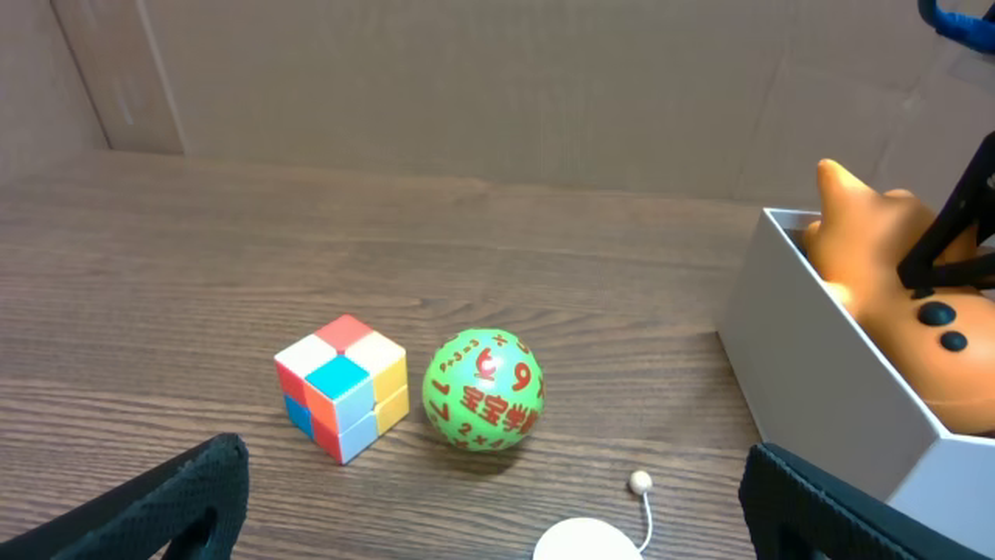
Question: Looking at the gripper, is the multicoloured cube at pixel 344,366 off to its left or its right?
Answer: Hmm, left.

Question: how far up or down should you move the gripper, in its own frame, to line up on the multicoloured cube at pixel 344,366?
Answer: Go 8.2 centimetres down.

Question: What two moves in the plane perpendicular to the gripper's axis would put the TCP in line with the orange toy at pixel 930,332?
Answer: The gripper should go 20.9 centimetres right and 5.6 centimetres down.

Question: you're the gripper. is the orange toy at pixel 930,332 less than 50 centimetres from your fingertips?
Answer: yep

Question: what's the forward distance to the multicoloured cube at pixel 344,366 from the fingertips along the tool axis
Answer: 14.4 centimetres ahead.

